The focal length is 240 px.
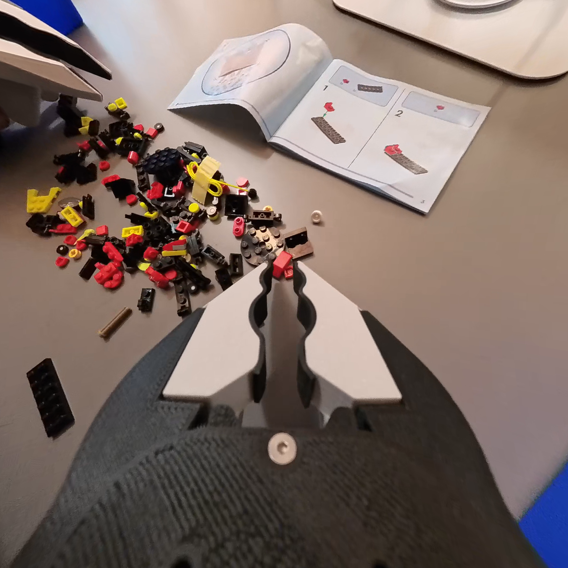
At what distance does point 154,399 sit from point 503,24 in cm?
35.6

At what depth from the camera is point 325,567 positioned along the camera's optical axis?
37 millimetres

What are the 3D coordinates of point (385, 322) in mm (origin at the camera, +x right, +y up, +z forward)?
(62, -24, 146)

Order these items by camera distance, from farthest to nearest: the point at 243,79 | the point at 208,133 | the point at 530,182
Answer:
1. the point at 208,133
2. the point at 243,79
3. the point at 530,182

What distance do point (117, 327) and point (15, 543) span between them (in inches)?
5.00

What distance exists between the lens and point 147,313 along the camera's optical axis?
6.63 inches

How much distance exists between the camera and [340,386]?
0.07 m

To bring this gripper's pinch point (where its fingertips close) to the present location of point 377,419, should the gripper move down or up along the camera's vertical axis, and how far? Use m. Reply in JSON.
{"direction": "down", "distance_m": 0.048}

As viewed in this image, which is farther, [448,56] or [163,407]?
[448,56]

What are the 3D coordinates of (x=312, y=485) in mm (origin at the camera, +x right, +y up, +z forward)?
(5, -38, 45)

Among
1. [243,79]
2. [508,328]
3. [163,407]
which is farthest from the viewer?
[243,79]

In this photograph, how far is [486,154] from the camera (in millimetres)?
170

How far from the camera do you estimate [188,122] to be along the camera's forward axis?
0.718ft

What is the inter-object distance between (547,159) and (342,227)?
14.5 cm

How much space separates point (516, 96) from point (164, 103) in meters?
0.30

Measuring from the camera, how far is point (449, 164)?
0.17 m

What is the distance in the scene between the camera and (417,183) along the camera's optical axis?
0.17m

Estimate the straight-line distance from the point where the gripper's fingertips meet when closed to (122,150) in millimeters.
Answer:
191

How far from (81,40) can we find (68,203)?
0.792 feet

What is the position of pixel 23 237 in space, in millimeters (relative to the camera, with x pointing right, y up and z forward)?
(-223, 40, 204)

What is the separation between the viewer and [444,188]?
6.56 inches

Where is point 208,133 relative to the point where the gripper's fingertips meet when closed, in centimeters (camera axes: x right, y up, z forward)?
(-6.7, 11.9, 5.9)

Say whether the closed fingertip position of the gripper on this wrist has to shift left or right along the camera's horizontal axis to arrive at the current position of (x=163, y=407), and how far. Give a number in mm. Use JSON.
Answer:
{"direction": "left", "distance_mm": 31}

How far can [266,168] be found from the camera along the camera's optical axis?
192 mm

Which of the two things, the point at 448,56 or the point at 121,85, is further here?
the point at 121,85

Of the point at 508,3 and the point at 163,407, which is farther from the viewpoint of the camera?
the point at 508,3

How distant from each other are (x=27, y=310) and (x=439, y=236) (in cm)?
30.3
